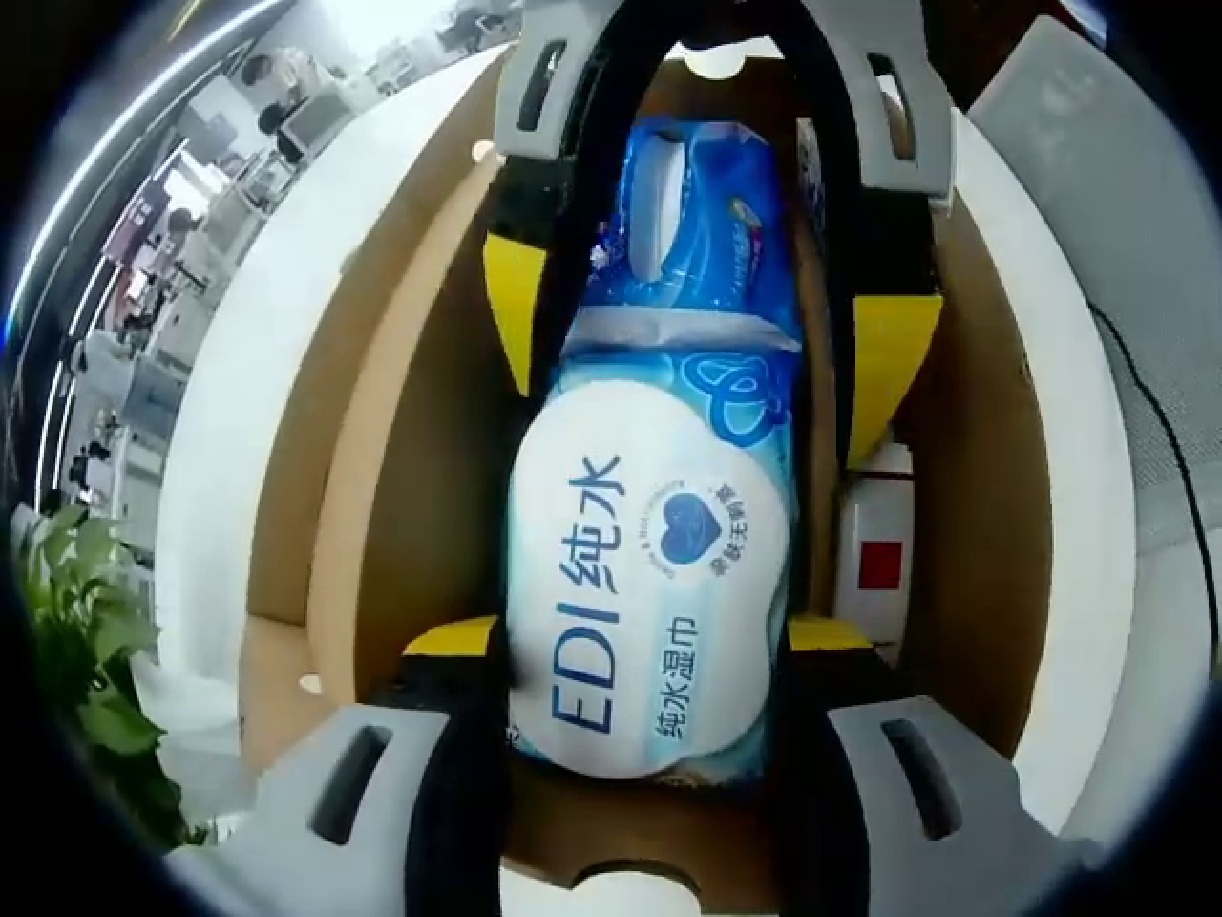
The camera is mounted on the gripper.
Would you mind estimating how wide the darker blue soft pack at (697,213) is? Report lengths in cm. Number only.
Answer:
7.5
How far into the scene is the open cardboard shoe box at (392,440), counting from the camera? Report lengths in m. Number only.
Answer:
0.088
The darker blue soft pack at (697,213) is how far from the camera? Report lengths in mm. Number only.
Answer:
121
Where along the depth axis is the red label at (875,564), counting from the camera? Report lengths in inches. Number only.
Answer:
4.2
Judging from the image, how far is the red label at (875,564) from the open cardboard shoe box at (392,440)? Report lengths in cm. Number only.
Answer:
14.3
